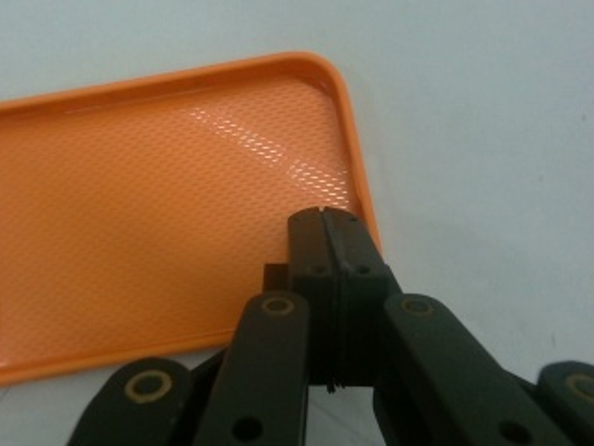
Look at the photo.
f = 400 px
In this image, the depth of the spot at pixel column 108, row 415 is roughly 50 millimeters.
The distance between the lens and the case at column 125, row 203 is 97 millimeters.
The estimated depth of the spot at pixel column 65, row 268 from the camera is 114 millimeters.
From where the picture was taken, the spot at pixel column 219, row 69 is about 117 millimeters away.
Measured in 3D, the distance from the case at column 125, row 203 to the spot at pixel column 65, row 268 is 35 millimeters.
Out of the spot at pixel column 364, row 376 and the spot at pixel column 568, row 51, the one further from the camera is the spot at pixel column 568, row 51.
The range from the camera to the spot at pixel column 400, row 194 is 116 millimeters.
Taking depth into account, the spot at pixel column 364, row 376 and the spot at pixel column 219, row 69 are 91 millimeters apart.
